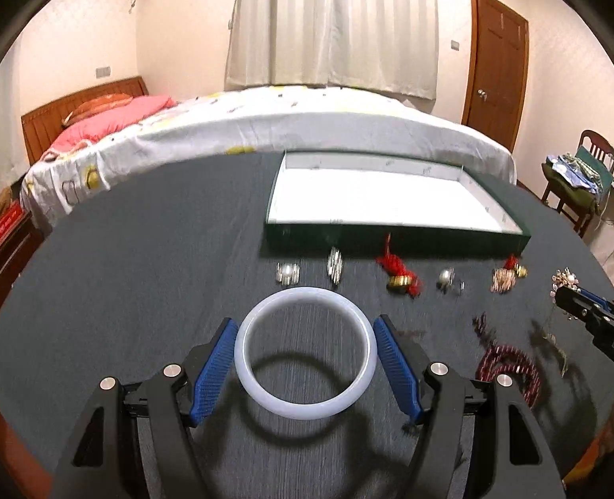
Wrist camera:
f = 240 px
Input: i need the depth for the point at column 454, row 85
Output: Depth: 57.5 inches.
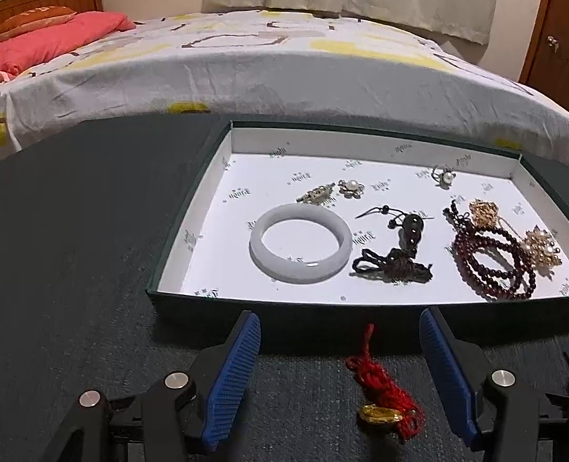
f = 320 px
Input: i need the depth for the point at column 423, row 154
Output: Depth: 11.9 inches.
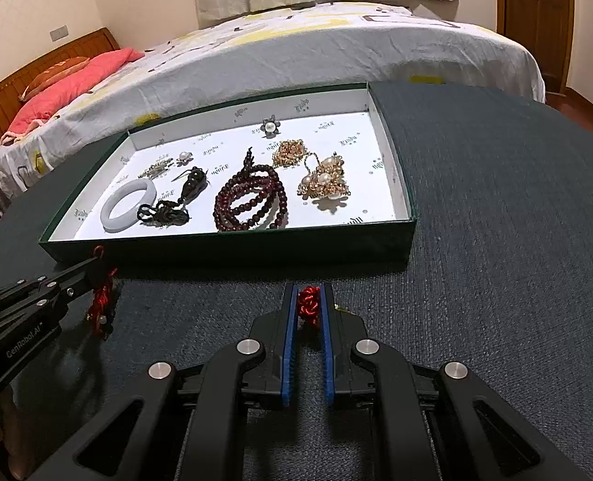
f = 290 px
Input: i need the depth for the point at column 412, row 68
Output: Depth: 15.6 inches.
